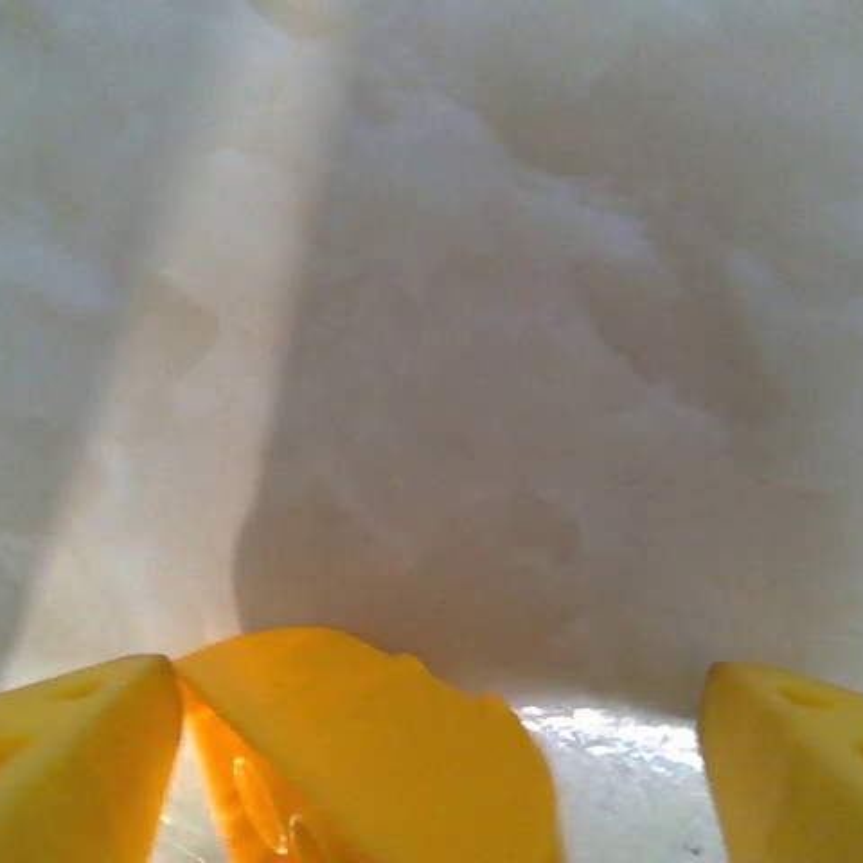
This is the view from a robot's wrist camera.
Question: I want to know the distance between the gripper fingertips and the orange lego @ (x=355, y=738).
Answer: Estimated at 1.6 centimetres.

